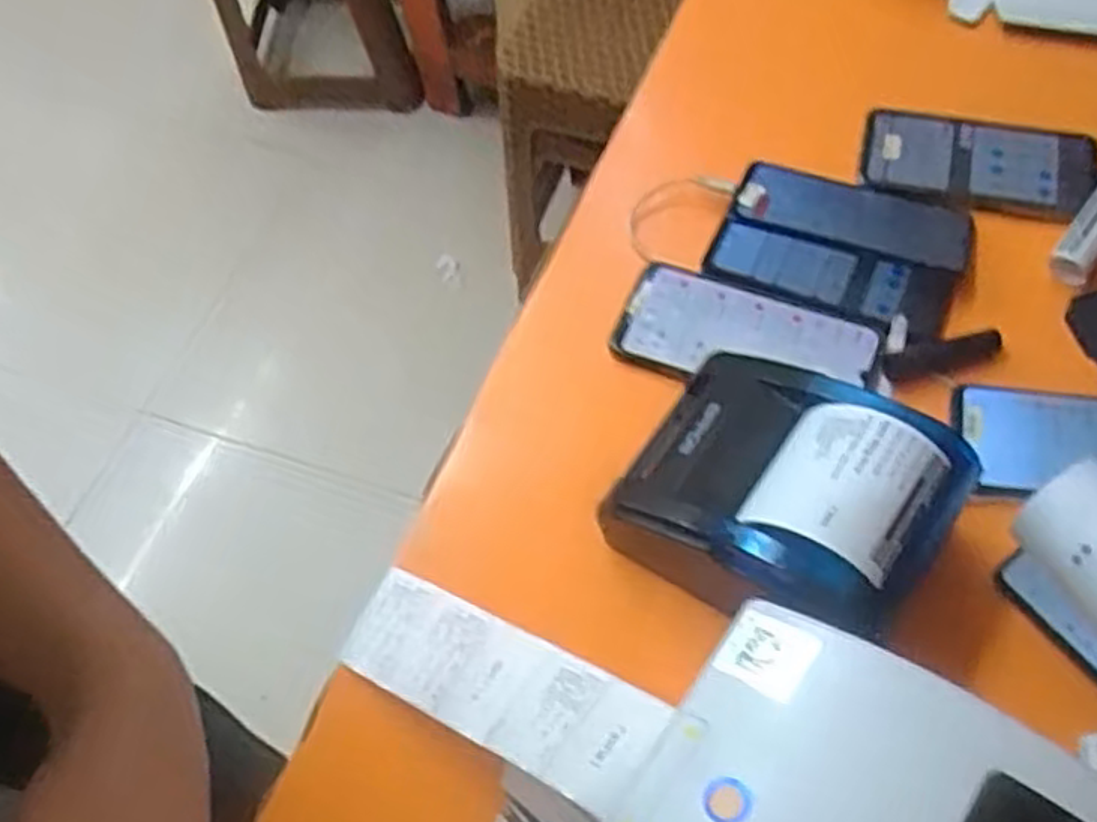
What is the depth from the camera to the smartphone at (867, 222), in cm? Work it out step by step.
Opposite edges: (736, 189), (973, 250)
Actual size parallel to the image plane ~ 17.0 cm
Apparent size = sqrt((973 - 736)**2 + (250 - 189)**2) = 245 px
Focal length ~ 950 px
Depth = focal length * actual size / apparent size = 950 * 17.0 / 245 = 65.9 cm
